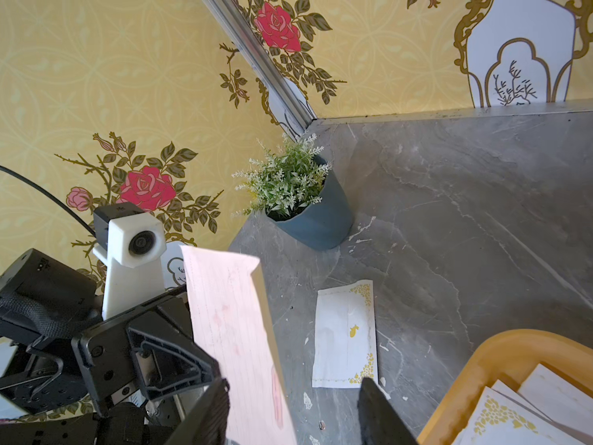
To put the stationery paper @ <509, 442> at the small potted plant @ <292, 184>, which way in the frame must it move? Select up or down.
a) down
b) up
b
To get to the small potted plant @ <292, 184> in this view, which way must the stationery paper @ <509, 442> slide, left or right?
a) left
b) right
a
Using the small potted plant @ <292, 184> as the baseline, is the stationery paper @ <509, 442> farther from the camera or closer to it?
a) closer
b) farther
a
